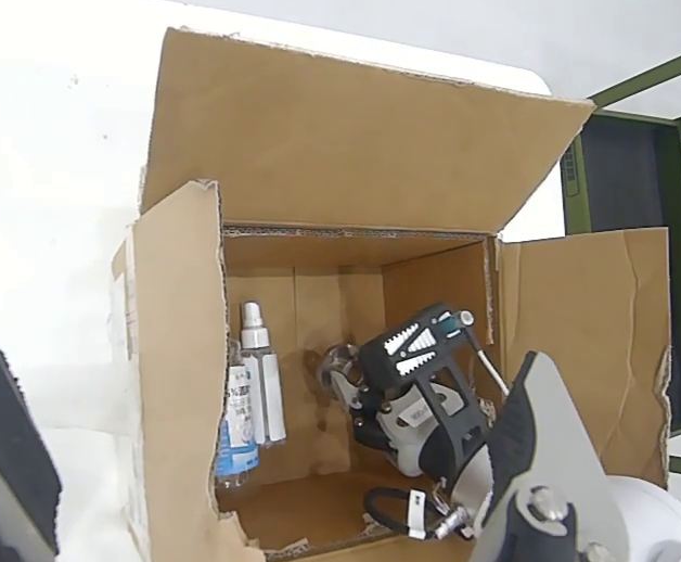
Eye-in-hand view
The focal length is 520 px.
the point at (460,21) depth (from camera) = 158.0 cm
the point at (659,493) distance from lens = 32.9 cm
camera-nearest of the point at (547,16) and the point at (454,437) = The point at (454,437)
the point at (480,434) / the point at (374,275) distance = 26.1 cm
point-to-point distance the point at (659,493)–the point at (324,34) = 53.2 cm
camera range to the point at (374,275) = 59.3 cm
